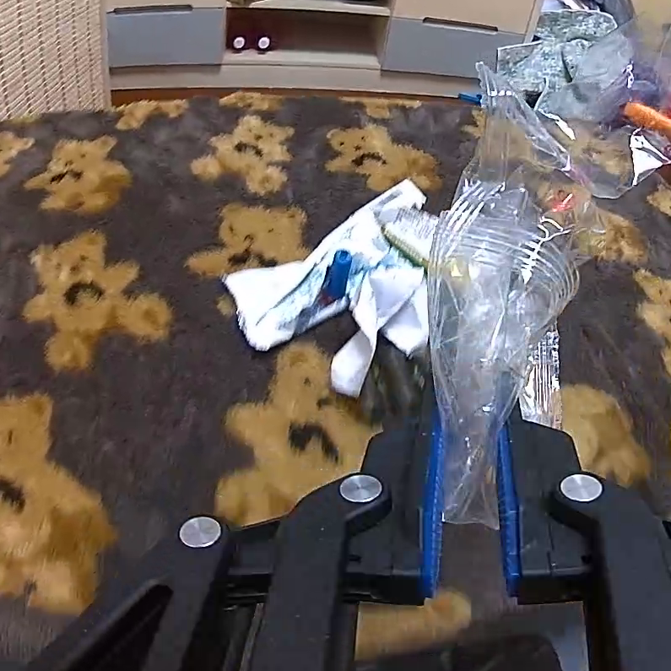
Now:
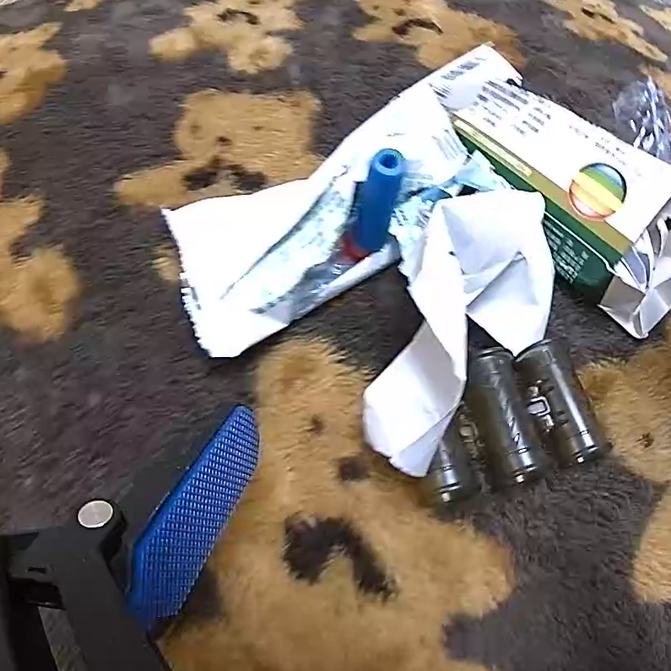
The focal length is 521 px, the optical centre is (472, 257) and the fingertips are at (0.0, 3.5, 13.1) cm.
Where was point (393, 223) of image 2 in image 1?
[347, 286]
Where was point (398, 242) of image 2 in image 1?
[350, 296]
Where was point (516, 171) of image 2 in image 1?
[414, 258]
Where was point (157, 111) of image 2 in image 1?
[203, 217]
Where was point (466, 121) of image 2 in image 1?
[389, 230]
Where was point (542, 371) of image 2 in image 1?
[421, 361]
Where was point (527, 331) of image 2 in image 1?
[415, 341]
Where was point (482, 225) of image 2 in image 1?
[389, 286]
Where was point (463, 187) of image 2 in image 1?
[386, 266]
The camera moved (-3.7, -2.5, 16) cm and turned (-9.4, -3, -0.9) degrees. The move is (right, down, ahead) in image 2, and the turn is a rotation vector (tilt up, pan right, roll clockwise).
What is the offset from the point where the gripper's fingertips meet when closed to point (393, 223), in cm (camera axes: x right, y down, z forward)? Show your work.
In image 1: (347, 286)
Lens distortion: too large to triangulate
Estimated depth ≈ 17.2 cm
Right of the camera = (x - centre x) · depth / focal length = (393 - 472) · 17.2 / 521 = -2.6 cm
Down from the camera = (y - centre y) · depth / focal length = (223 - 257) · 17.2 / 521 = -1.1 cm
Offset = (right, down, depth) - fingertips = (-2.6, -1.1, 17.2) - (0.0, 3.5, 13.1) = (-2.6, -4.6, 4.1) cm
Would the fingertips close on that exact spot? no
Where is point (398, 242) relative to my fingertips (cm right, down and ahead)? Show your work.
In image 1: (350, 296)
Lens distortion: too large to triangulate
Estimated depth ≈ 17.5 cm
Right of the camera = (x - centre x) · depth / focal length = (398 - 472) · 17.5 / 521 = -2.5 cm
Down from the camera = (y - centre y) · depth / focal length = (242 - 257) · 17.5 / 521 = -0.5 cm
Offset = (right, down, depth) - fingertips = (-2.5, -0.5, 17.5) - (0.0, 3.5, 13.1) = (-2.5, -4.0, 4.4) cm
Would the fingertips close on that exact spot? no
